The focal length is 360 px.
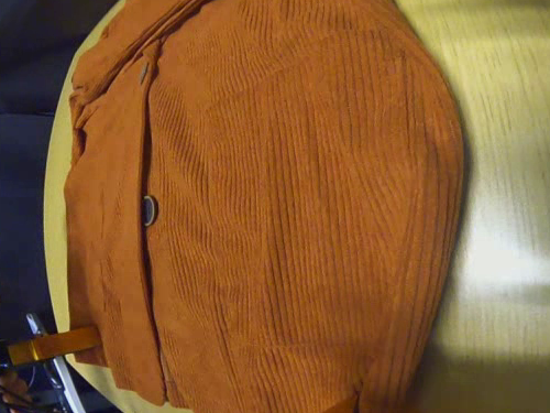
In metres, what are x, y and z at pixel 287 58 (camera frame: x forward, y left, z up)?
(0.167, -0.002, 0.085)

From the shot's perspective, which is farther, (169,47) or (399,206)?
(169,47)

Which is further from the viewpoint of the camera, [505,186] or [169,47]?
[169,47]

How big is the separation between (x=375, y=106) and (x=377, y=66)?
0.069ft

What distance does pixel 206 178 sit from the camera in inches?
7.78

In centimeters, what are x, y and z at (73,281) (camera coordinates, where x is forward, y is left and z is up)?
(39.7, 27.0, -9.4)

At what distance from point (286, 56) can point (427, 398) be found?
190 mm

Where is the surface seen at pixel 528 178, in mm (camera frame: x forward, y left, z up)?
(94, -82, 13)

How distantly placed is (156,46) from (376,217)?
267 millimetres

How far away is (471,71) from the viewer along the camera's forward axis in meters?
0.111

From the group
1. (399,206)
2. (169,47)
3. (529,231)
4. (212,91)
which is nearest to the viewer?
(529,231)

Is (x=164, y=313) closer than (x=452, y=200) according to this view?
No

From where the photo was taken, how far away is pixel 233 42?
19.9 centimetres

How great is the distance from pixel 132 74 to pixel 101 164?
0.336 ft

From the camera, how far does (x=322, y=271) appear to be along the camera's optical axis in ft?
0.462

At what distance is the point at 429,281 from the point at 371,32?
0.121m

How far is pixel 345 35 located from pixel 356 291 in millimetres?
128

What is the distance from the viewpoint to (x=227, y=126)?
0.624 feet

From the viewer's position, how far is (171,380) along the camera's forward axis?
223 mm

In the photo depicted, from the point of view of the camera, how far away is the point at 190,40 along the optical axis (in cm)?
24.0

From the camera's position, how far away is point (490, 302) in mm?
99

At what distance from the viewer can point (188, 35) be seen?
9.66 inches

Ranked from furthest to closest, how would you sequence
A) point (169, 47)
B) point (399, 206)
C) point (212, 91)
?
1. point (169, 47)
2. point (212, 91)
3. point (399, 206)
